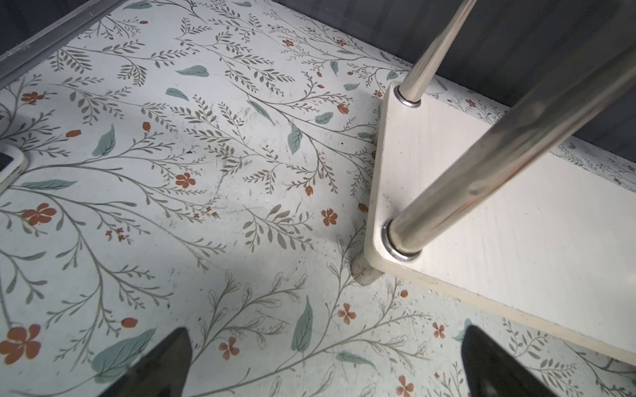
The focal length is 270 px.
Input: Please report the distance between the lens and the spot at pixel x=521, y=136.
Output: ~99 mm.
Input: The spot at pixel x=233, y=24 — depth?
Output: ~360 mm.
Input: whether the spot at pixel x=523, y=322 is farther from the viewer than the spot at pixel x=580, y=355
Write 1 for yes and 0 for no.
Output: 0
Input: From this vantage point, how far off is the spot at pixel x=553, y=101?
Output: ~88 mm.
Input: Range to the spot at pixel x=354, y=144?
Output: ~315 mm.
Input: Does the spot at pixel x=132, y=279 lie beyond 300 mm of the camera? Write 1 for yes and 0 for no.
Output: 0
